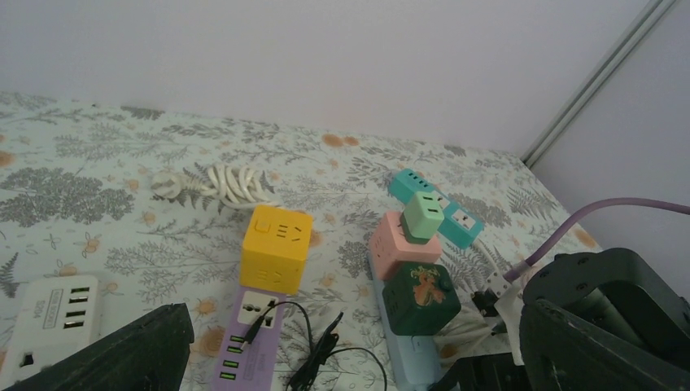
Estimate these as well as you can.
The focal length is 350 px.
Q: Would pushing the purple power strip toward the gripper mean moving it leftward in the camera's view?
A: no
Q: Answer true or false: in the wrist camera view, the gripper is to the right of the purple power strip.
A: true
